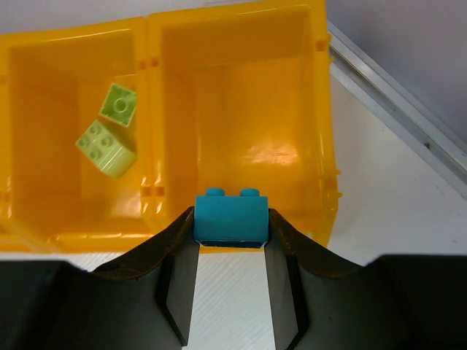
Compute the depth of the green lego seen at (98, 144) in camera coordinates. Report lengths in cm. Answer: ~26.2 centimeters
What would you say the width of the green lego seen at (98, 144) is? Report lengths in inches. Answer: ~1.3 inches
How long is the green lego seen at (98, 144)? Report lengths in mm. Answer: ~50 millimeters
